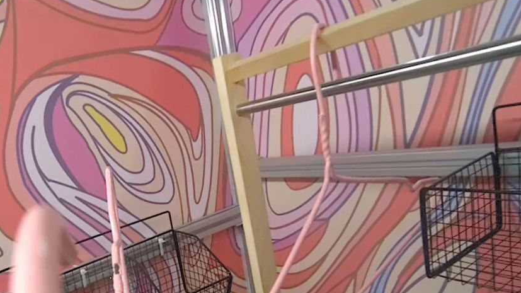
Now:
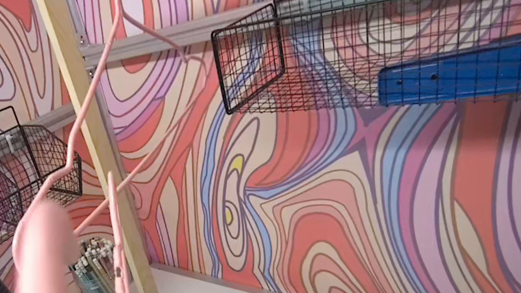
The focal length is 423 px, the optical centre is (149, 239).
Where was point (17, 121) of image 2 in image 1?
[171, 226]
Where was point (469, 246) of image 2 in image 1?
out of view
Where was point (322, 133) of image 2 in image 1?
out of view
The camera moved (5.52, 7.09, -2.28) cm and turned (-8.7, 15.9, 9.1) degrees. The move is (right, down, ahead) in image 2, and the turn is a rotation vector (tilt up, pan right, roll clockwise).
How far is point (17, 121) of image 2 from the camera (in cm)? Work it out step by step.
Match in image 1: (171, 226)
Lens distortion: small, but non-square pixels can throw off triangulation
Estimated depth ≈ 78.6 cm
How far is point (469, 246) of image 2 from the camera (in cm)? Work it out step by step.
Match in image 1: out of view, so can't triangulate
Estimated depth ≈ 56.7 cm
